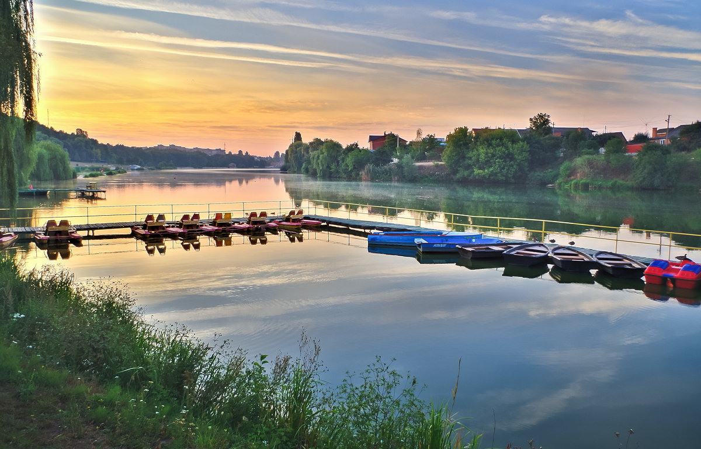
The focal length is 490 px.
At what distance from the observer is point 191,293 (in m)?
15.1

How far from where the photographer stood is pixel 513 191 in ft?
254

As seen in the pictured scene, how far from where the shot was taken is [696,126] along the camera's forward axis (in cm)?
7562

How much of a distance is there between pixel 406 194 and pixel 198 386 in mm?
66095

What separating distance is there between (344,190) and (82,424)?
7439 centimetres

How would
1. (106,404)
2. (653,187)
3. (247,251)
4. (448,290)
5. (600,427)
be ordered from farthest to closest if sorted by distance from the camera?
(653,187) → (247,251) → (448,290) → (600,427) → (106,404)

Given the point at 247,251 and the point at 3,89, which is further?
the point at 247,251

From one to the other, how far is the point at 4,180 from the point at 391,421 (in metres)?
9.69

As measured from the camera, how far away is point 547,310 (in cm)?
1434

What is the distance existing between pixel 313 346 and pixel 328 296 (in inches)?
174

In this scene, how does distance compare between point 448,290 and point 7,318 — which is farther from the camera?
point 448,290

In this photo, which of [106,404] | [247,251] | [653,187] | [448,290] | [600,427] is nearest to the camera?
[106,404]

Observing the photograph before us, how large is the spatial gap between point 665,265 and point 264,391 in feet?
54.3

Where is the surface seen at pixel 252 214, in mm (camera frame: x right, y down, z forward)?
(-6010, -628, 30156)

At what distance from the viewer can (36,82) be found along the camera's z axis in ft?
33.5

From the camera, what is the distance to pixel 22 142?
11945 millimetres

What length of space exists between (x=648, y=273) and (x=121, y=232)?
27.1m

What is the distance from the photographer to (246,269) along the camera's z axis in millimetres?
18891

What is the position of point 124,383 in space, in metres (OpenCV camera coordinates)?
(-3.25, 2.28, 7.06)

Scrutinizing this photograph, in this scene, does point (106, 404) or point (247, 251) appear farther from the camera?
point (247, 251)

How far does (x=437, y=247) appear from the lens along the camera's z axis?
23219 mm

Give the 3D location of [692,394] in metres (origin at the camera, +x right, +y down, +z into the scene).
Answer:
(6.30, 3.14, 9.04)

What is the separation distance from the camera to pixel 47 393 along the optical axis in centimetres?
585
